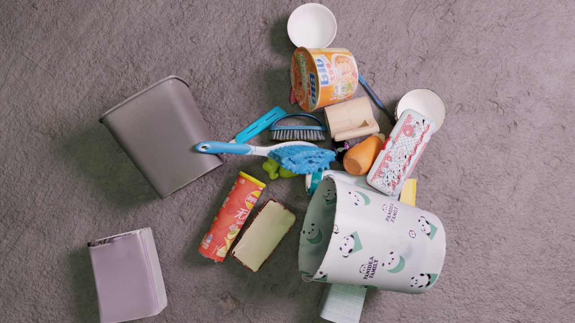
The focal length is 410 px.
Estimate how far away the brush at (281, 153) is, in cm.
91.6
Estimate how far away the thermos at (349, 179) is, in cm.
98.1
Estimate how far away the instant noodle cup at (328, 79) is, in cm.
96.2
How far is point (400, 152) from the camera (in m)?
0.901
